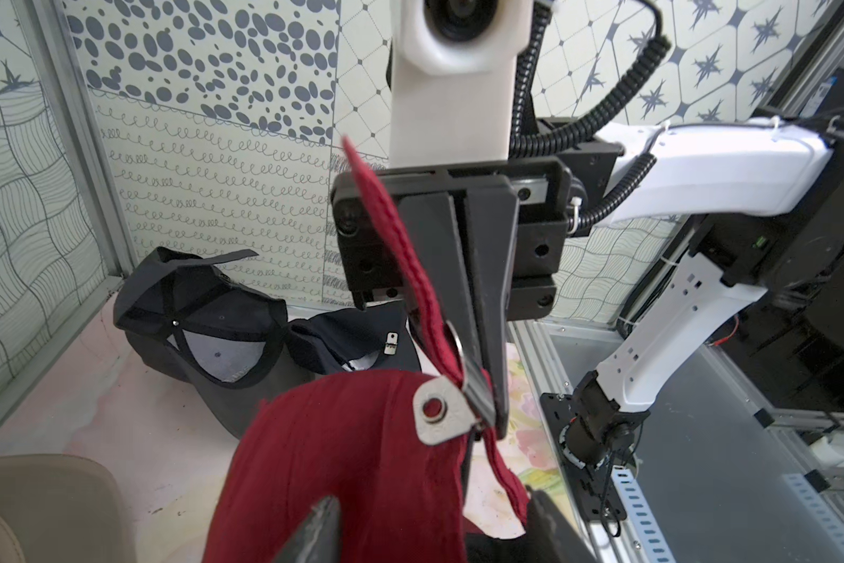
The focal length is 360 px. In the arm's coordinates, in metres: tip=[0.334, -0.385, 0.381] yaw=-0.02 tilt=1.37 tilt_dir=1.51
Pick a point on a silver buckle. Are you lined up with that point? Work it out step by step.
Silver buckle: pixel (441, 412)
Spot straight below the gripper: (434, 514)
Offset right in the image ≈ -0.002 m
Offset up in the image ≈ 0.015 m
Image right, in the arm's axes = (cos(yaw), sin(yaw)) = (cos(-0.02), sin(-0.02)) = (1.000, -0.020)
Image up, in the arm's axes = (-sin(yaw), cos(yaw)) = (0.020, 1.000)
Move = offset right × image right + offset up × image up = -0.002 × (1.000, -0.020) + 0.015 × (0.020, 1.000) = (-0.002, 0.015) m
New position = tip + move = (0.334, -0.385) + (-0.002, 0.015) = (0.332, -0.370) m
Length of the move = √((-0.002)² + 0.015²) = 0.015 m
Lined up (within 0.02 m)? 0.015 < 0.02, so yes
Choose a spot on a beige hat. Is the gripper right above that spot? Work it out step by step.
Beige hat: pixel (12, 525)
Spot straight below the gripper: (434, 514)
Offset right in the image ≈ -0.298 m
Offset up in the image ≈ 0.084 m (as if seen from straight overhead; perspective puts the point's pixel below the landing spot)
Image right, in the arm's axes = (cos(yaw), sin(yaw)) = (cos(-0.02), sin(-0.02)) = (1.000, -0.020)
Image up, in the arm's axes = (-sin(yaw), cos(yaw)) = (0.020, 1.000)
Move = offset right × image right + offset up × image up = -0.298 × (1.000, -0.020) + 0.084 × (0.020, 1.000) = (-0.296, 0.090) m
New position = tip + move = (0.334, -0.385) + (-0.296, 0.090) = (0.038, -0.295) m
Length of the move = √((-0.296)² + 0.090²) = 0.309 m
Lined up (within 0.02 m)? 0.309 ≥ 0.02, so no
